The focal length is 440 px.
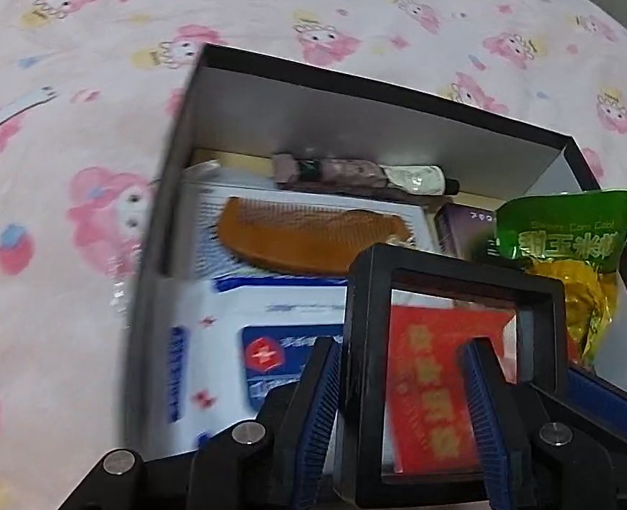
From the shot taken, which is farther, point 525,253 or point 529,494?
point 525,253

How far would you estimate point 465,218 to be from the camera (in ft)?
1.044

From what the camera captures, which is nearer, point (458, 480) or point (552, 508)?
point (552, 508)

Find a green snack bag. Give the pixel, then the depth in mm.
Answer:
(567, 229), 276 mm

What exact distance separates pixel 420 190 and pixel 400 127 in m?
0.049

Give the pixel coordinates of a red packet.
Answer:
(439, 394)

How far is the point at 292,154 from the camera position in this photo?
31.9 cm

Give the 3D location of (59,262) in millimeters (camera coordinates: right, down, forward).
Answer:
(-162, 6, 246)

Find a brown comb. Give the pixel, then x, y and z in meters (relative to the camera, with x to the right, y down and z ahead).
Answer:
(309, 237), at (-0.002, -0.010, 0.264)

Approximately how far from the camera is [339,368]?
115 millimetres

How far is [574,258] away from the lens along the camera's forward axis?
0.929 ft

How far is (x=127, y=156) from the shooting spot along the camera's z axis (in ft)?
0.990

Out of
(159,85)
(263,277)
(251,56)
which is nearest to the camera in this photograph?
(263,277)

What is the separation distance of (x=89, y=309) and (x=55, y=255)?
0.149ft

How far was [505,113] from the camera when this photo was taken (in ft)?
1.547

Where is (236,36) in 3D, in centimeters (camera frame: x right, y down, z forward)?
(-8.8, -22.2, 41.3)

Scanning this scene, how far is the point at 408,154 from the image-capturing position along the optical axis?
1.058ft

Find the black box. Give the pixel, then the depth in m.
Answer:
(373,100), 0.282 m

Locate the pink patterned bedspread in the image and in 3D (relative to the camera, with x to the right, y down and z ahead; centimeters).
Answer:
(43, 272), at (-17.2, 1.2, 24.0)

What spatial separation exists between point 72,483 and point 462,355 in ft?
0.684

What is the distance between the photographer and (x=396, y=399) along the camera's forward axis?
10.8 centimetres

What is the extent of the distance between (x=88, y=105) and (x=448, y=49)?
17.48 inches
